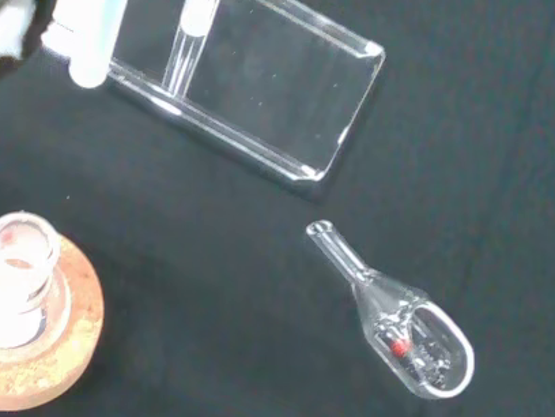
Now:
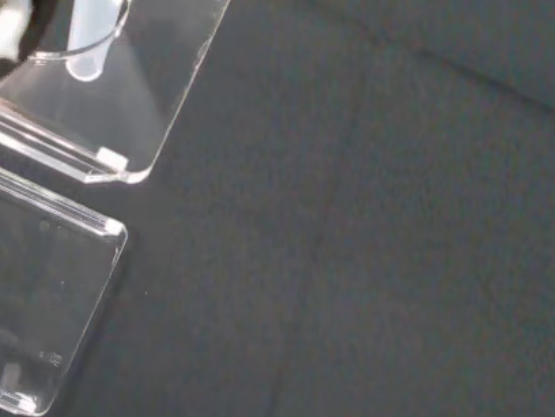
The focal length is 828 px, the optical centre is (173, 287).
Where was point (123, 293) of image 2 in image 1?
[378, 100]
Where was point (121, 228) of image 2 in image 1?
[379, 50]
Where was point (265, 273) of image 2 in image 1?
[492, 99]
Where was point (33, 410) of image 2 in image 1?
[311, 175]
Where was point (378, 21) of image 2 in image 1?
out of view
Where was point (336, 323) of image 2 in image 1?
[549, 144]
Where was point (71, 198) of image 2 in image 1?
[339, 25]
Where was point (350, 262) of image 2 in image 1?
out of view
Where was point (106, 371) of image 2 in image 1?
[366, 155]
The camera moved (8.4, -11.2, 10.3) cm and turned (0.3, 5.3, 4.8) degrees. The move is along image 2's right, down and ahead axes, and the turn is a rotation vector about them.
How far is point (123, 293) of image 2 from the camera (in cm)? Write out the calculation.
Same point in image 1: (378, 100)
Lens distortion: small
With the camera's turn undone = (378, 100) rotated by (-0.3, -5.3, -4.8) degrees = (282, 95)
Shift in y = 95 − 293 = -198 px
Pixels from centre = 95 − 287 = -192 px
Depth = (focal length × move down − pixels from centre × move ahead) ÷ shift = (828 × (-11.2) − (-192) × 10.3) ÷ (-198) = (-9273.6 − (-1977.6)) ÷ (-198) = -7296 ÷ (-198) = 36.8 cm
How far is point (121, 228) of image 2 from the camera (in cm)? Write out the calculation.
Same point in image 1: (379, 50)
Lens distortion: small
With the camera's turn undone = (379, 50) rotated by (-0.3, -5.3, -4.8) degrees = (279, 46)
Shift in y = 46 − 228 = -182 px
Pixels from centre = 46 − 287 = -241 px
Depth = (focal length × move down − pixels from centre × move ahead) ÷ shift = (828 × (-11.2) − (-241) × 10.3) ÷ (-182) = (-9273.6 − (-2482.3)) ÷ (-182) = -6791.3 ÷ (-182) = 37.3 cm
